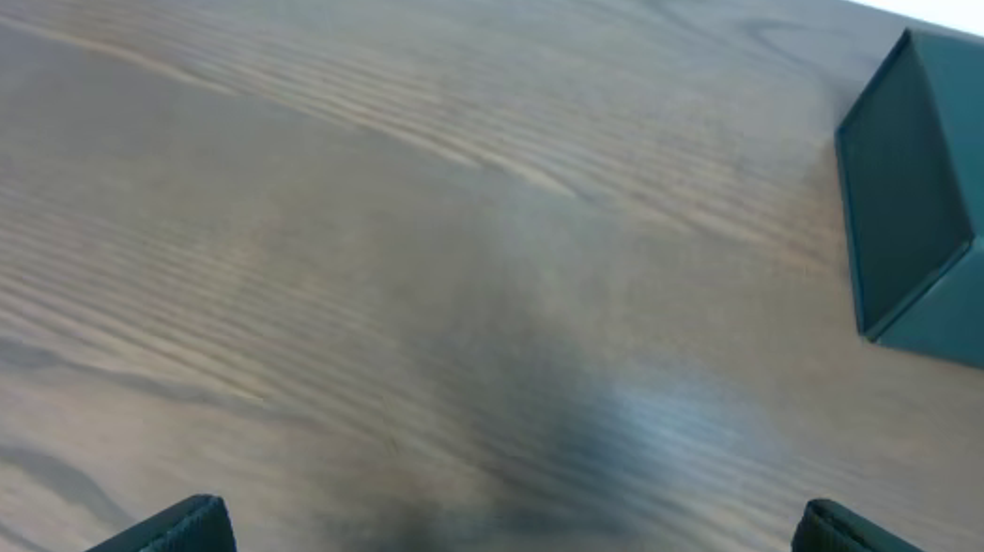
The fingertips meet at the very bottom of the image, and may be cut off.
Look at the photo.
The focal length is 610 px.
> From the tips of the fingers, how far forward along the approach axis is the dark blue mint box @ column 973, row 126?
approx. 24.7 cm
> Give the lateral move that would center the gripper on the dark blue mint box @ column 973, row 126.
right: 23.7 cm
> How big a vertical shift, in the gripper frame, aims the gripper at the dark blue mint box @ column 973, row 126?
up: 2.3 cm
